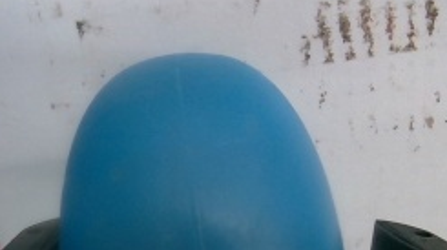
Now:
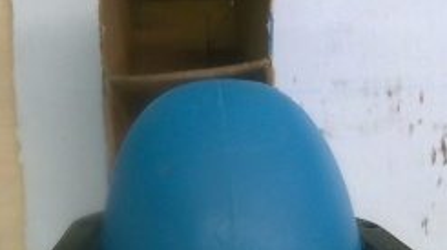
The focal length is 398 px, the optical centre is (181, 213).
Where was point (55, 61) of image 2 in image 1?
out of view
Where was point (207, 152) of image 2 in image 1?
moved
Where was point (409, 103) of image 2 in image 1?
out of view
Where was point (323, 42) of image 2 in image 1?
out of view
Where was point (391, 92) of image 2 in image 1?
out of view
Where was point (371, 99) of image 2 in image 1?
out of view
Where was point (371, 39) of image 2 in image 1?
out of view
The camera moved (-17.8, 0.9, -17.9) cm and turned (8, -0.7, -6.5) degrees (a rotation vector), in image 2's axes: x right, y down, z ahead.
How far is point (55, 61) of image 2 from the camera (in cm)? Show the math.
Same point in image 1: out of view, so can't triangulate
Estimated depth ≈ 39.3 cm
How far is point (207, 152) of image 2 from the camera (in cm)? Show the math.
Same point in image 1: it moved, so can't triangulate
Estimated depth ≈ 8.3 cm
